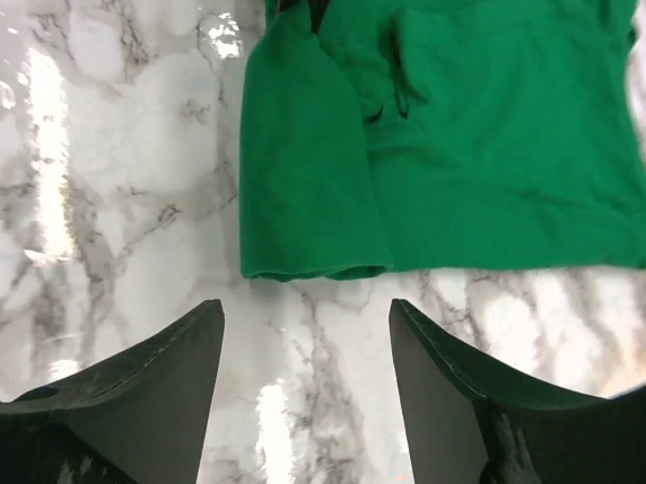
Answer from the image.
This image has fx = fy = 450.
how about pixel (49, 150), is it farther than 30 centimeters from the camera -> no
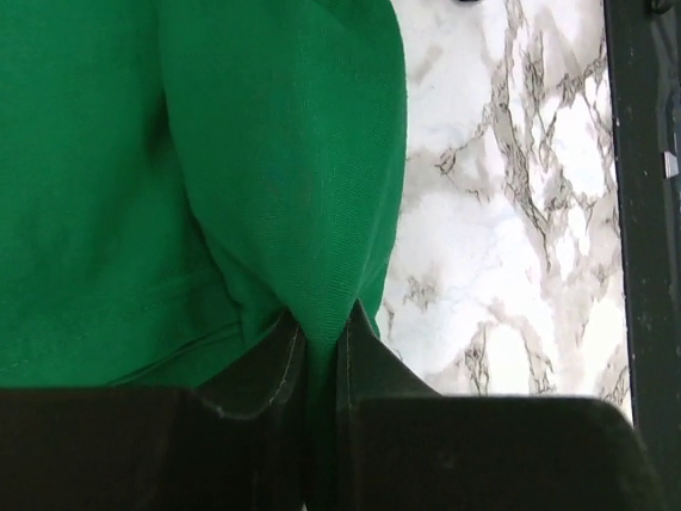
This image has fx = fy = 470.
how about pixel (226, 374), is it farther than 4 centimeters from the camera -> yes
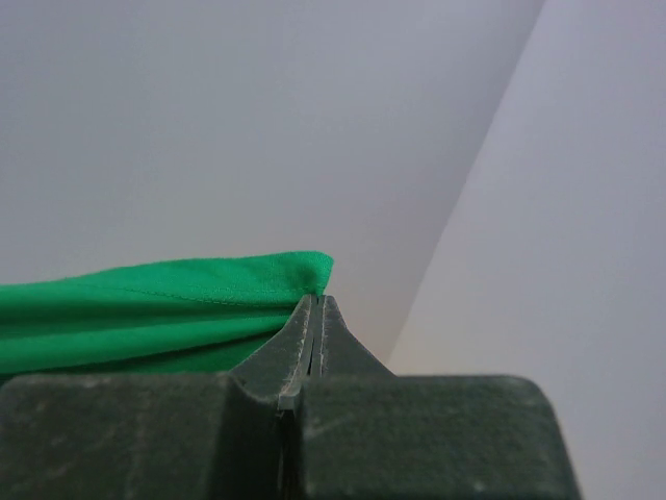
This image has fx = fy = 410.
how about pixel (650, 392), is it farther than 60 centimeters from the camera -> no
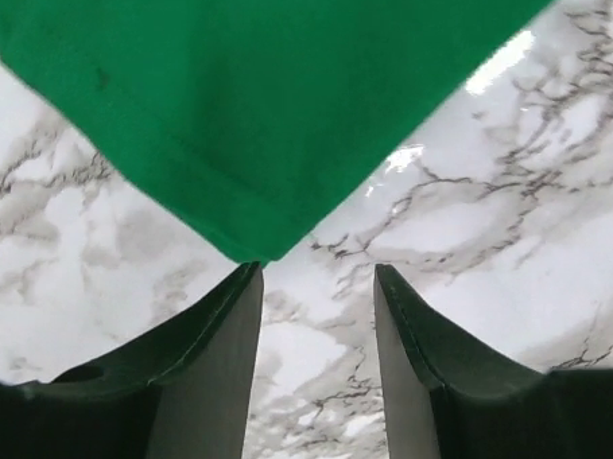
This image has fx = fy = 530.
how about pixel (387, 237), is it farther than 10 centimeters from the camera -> yes
